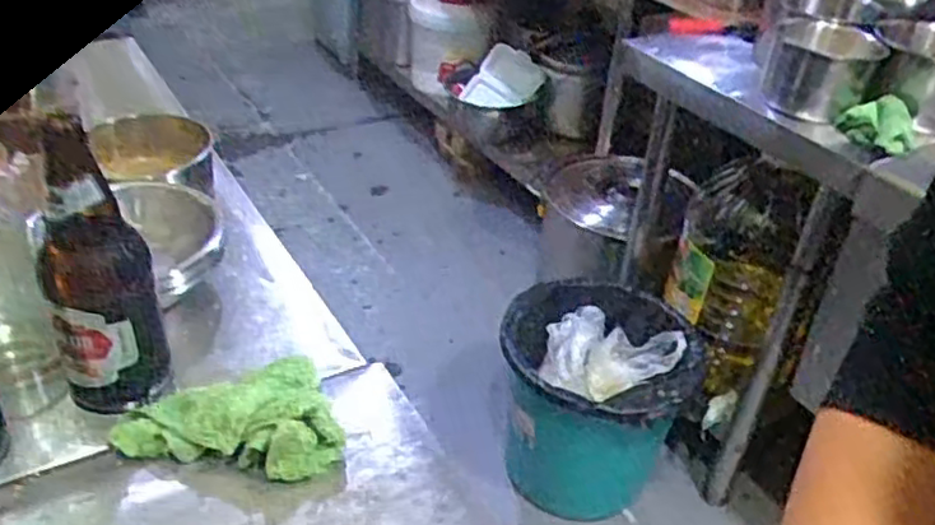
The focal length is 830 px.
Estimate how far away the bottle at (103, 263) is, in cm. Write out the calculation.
Edges: (48, 114), (134, 409)
Real size ≈ 22.1 cm
Size in pixels = √((134 − 48)² + (409 − 114)²) = 307 px
Depth = focal length × real size ÷ size in pixels = 830 × 22.1 ÷ 307 = 59.7 cm
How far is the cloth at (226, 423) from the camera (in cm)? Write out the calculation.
Edges: (110, 445), (319, 378)
Real size ≈ 16.3 cm
Size in pixels = √((319 − 110)² + (445 − 378)²) = 219 px
Depth = focal length × real size ÷ size in pixels = 830 × 16.3 ÷ 219 = 61.8 cm
